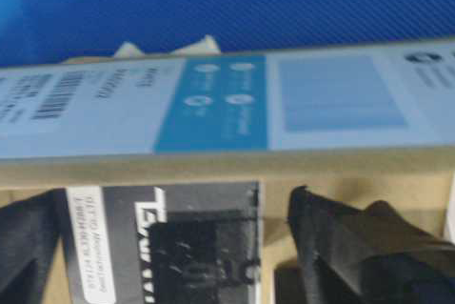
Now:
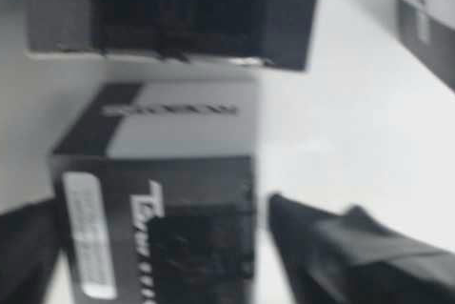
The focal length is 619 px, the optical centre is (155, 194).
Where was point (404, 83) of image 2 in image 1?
out of view
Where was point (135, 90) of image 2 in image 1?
out of view
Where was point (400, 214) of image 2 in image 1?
out of view
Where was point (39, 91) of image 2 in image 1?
out of view
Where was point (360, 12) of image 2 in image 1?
out of view
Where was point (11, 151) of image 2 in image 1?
out of view
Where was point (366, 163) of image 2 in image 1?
out of view
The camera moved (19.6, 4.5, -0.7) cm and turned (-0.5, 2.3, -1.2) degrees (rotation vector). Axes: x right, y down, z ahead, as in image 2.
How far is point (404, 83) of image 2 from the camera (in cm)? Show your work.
Same point in image 1: out of view, so can't triangulate
Depth: about 17.5 cm
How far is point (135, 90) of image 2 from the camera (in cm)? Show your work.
Same point in image 1: out of view, so can't triangulate
Depth: about 17.9 cm
